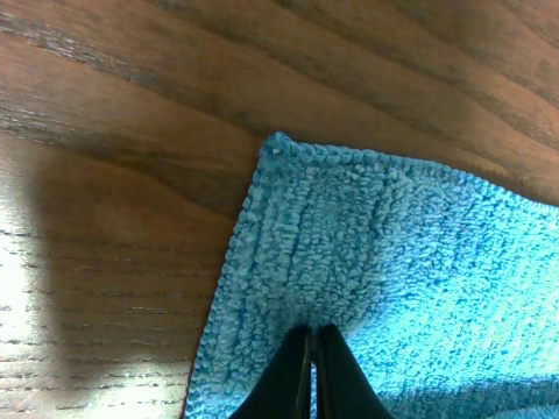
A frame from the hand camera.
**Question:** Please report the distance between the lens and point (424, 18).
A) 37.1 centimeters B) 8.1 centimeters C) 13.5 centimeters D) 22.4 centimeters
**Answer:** B) 8.1 centimeters

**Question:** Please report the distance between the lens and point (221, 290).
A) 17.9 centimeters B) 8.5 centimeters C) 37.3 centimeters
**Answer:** B) 8.5 centimeters

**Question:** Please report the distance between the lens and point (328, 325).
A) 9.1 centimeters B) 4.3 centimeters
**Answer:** A) 9.1 centimeters

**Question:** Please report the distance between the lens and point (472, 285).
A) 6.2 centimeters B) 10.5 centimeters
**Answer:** B) 10.5 centimeters

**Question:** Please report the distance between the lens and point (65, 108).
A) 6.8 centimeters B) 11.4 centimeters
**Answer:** A) 6.8 centimeters

